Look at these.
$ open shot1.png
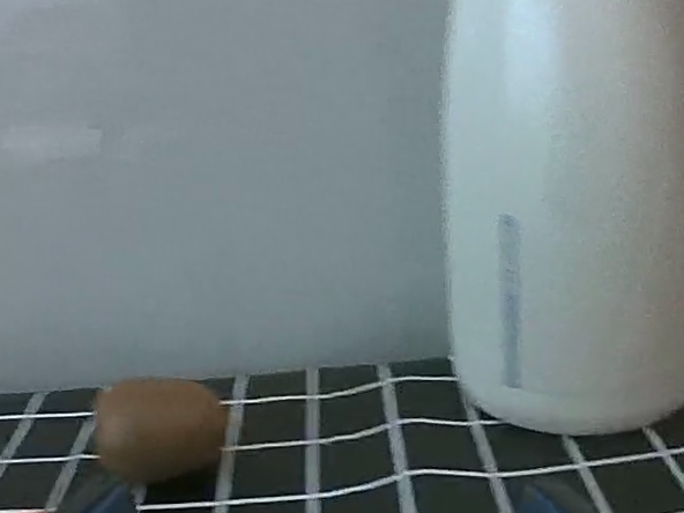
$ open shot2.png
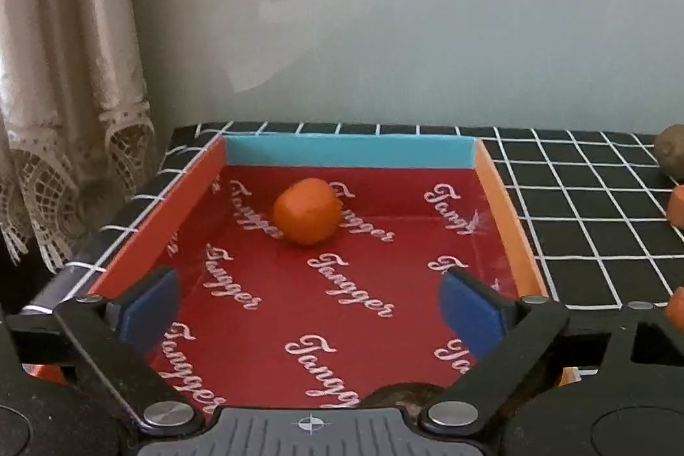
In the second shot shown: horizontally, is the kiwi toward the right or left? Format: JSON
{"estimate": "right"}

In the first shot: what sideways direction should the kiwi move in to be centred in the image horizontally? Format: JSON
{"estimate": "right"}

